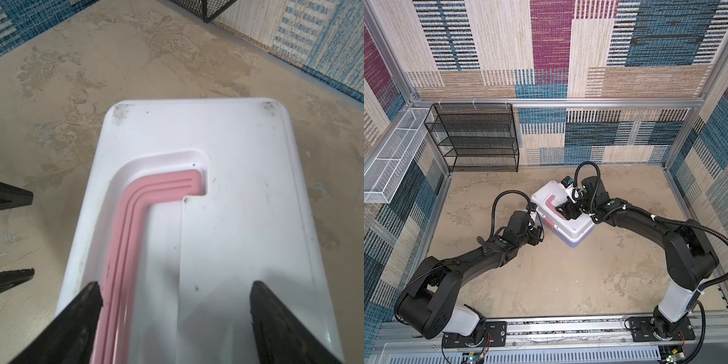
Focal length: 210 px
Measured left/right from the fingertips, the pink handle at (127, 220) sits one inch left.
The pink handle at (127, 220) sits five inches from the camera.
